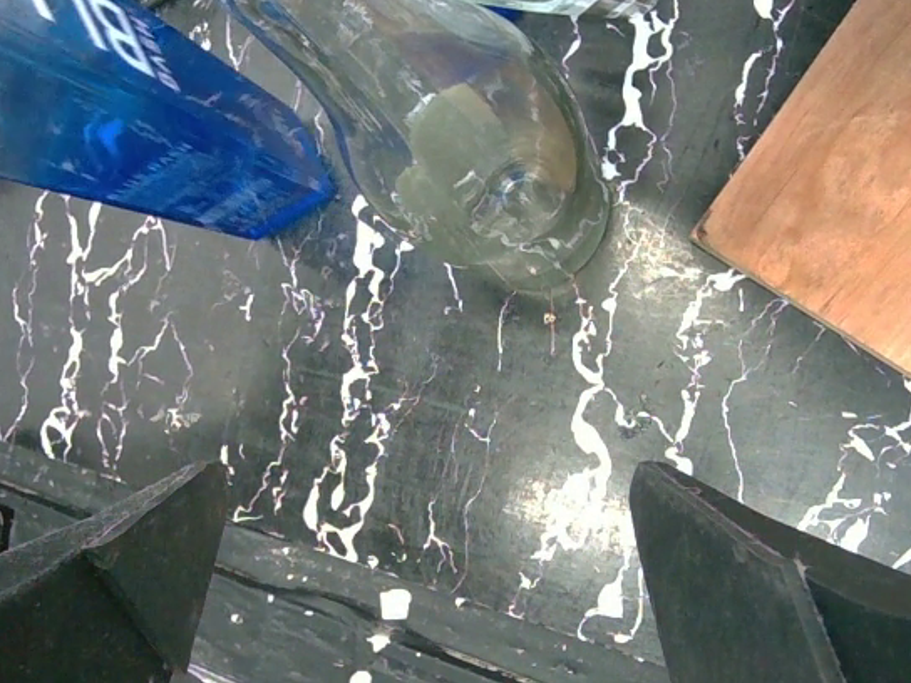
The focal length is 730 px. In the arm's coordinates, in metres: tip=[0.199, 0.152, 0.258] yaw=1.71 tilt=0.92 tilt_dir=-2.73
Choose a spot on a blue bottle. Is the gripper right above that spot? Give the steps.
Blue bottle: at (136, 128)
Going straight down, the gripper lands at: (584, 418)
Gap right in the image ≈ -0.137 m
Gap up in the image ≈ 0.112 m
Image right, in the arm's axes = (cos(yaw), sin(yaw)) = (cos(1.71), sin(1.71)) = (-0.139, 0.990)
Image up, in the arm's axes = (-sin(yaw), cos(yaw)) = (-0.990, -0.139)
Move = gap right × image right + gap up × image up = -0.137 × (-0.139, 0.990) + 0.112 × (-0.990, -0.139) = (-0.092, -0.151) m
Target = tip + move = (0.199, 0.152) + (-0.092, -0.151) = (0.107, 0.001) m
Distance to move = √((-0.092)² + (-0.151)²) = 0.177 m
Lined up (within 0.02 m)? 0.177 ≥ 0.02, so no
